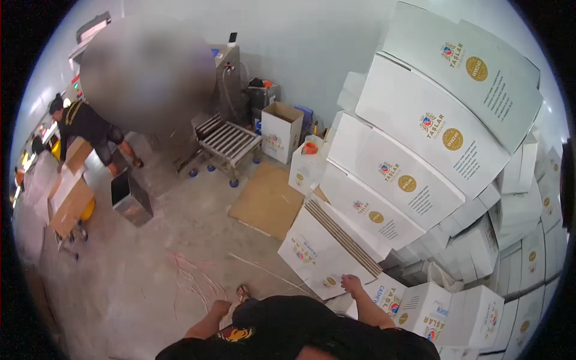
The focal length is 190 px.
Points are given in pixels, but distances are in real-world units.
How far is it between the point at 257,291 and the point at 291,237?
1.687ft

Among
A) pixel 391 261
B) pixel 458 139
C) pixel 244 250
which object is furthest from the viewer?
pixel 244 250

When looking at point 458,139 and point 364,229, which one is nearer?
point 458,139

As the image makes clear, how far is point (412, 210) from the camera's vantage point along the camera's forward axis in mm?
651

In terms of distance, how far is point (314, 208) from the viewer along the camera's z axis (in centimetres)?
103.9

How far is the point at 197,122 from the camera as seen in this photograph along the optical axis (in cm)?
164.6

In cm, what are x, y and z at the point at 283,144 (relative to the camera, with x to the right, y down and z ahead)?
(-8.6, -42.6, 186.9)

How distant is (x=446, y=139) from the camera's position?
43.2cm

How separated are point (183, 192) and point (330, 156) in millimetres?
1603

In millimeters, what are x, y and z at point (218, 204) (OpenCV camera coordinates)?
(-714, 178, 1688)

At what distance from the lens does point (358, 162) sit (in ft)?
2.38

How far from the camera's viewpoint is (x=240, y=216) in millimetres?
1667

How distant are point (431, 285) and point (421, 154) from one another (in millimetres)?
841

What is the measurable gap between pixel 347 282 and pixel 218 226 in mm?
1310

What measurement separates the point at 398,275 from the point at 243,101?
7.865ft

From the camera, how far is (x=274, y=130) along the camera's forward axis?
1.77 meters

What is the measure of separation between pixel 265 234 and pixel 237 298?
2.013ft

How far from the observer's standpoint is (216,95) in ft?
5.21

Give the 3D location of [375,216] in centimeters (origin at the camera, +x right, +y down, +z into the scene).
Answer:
(39.9, 14.6, 80.1)

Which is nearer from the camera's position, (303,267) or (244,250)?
(303,267)

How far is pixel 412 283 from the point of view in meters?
1.05

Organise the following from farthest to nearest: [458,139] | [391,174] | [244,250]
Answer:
[244,250], [391,174], [458,139]

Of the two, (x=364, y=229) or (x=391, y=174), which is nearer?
(x=391, y=174)
